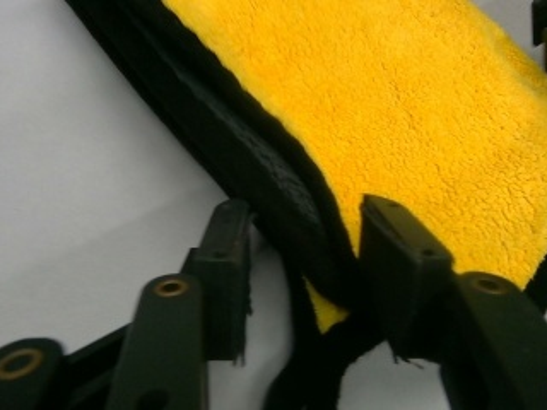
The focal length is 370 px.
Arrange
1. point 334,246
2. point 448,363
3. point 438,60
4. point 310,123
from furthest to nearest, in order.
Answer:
point 438,60 > point 310,123 > point 334,246 > point 448,363

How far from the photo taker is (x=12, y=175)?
4.60 inches

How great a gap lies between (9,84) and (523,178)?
0.18m

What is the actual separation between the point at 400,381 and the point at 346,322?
3.7cm

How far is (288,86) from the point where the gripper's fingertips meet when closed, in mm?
47

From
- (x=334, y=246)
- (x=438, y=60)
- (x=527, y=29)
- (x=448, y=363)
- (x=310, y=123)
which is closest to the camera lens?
(x=448, y=363)

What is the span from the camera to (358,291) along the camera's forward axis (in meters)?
0.09

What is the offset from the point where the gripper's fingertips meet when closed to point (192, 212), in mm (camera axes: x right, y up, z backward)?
(-35, 5, -10)

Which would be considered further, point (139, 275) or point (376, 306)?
point (139, 275)

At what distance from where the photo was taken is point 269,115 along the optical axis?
0.10 metres

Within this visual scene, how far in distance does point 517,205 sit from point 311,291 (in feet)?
0.28

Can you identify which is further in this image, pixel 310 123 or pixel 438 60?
pixel 438 60

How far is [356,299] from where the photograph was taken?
92mm

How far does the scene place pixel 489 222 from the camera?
0.12 metres

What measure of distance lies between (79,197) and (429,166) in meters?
0.11

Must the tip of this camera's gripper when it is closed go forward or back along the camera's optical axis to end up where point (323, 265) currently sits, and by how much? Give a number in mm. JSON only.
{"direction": "back", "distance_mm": 22}

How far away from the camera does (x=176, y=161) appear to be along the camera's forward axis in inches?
5.10

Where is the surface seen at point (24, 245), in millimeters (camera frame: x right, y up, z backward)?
(-75, -12, -110)

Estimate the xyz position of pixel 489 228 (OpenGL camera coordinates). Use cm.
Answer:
(6.7, -0.7, -11.6)

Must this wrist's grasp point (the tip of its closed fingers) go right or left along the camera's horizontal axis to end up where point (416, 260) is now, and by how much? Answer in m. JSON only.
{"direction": "right", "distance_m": 0.019}

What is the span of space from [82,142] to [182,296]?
0.290ft

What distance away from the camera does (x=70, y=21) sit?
14.4 centimetres

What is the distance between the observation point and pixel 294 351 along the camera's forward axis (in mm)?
103

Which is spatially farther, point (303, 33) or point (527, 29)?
point (527, 29)

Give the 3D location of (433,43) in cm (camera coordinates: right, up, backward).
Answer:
(6.8, 6.8, -15.7)

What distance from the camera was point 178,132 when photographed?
0.430 feet
